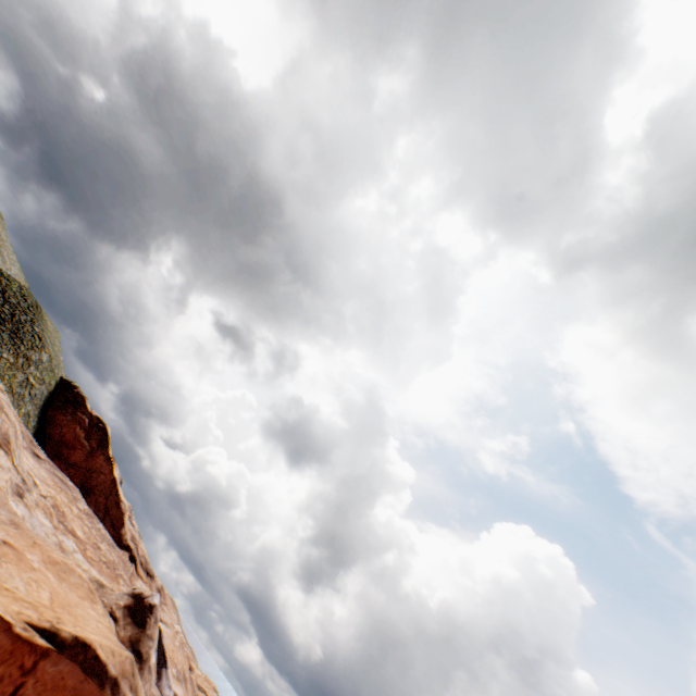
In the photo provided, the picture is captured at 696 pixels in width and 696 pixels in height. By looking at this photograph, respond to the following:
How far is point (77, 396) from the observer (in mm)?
50094

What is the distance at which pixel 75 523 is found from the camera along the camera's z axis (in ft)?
97.0

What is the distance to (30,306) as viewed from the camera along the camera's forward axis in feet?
156

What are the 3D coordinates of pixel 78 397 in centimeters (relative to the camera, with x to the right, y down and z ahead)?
(-3879, 713, 5016)

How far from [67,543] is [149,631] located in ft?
29.1

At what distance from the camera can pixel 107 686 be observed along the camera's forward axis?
954 cm

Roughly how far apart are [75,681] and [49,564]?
4949mm

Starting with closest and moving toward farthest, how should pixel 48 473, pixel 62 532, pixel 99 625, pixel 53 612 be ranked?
pixel 53 612
pixel 99 625
pixel 62 532
pixel 48 473

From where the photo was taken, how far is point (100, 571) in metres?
27.7

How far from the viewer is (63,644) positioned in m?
8.89

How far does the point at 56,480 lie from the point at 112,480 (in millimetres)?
17238

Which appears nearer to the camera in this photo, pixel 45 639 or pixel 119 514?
pixel 45 639

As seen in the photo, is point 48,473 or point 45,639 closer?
point 45,639

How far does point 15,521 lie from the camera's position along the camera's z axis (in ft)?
44.1

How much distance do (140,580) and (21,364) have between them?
3311 cm

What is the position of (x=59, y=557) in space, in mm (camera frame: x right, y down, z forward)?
(-10935, 7928, 13180)

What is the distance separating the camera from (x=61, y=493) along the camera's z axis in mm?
31203

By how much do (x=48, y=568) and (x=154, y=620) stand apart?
1680 centimetres

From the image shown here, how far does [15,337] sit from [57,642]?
46555mm

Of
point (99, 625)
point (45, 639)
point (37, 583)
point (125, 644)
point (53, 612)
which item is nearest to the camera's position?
point (45, 639)

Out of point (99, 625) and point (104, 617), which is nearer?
point (99, 625)

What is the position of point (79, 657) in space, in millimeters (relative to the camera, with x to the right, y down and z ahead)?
(-6939, 8009, 9008)

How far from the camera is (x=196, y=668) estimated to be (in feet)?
130
